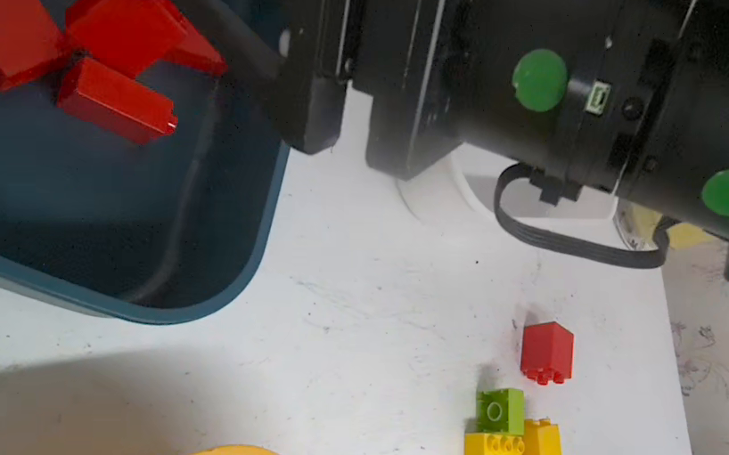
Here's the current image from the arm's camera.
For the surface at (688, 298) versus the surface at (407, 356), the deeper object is the surface at (688, 298).
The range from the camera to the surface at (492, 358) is 0.47 metres.
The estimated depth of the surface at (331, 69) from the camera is 0.17 metres.
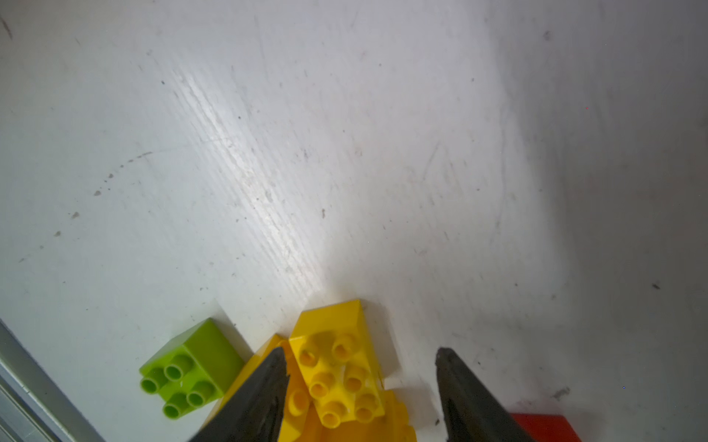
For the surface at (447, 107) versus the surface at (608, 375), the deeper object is the surface at (608, 375).
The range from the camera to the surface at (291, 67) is 0.10 metres.
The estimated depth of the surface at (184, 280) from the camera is 0.13 metres.
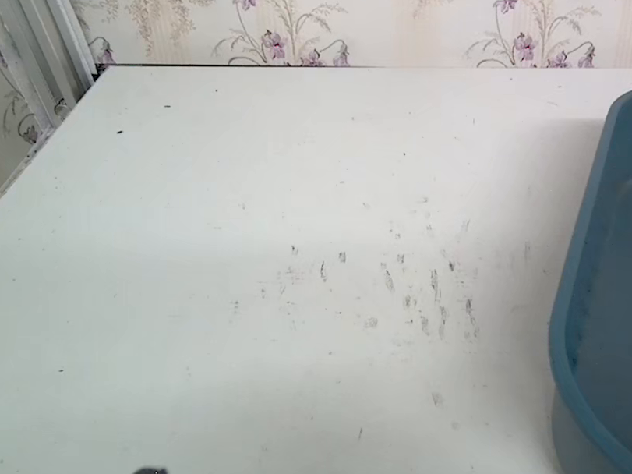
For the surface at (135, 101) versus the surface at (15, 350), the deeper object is the surface at (135, 101).
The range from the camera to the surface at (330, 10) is 0.47 metres.
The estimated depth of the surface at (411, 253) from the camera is 0.31 metres.
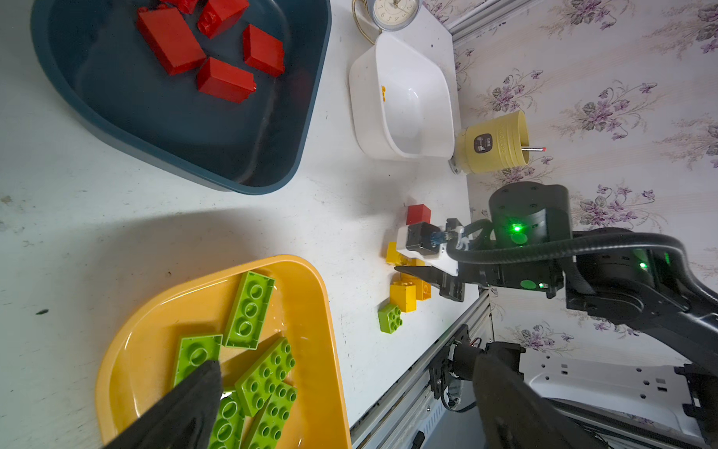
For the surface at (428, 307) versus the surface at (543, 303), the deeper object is the surface at (543, 303).
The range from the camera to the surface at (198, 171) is 0.17 metres.
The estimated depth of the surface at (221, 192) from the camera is 0.25 metres.
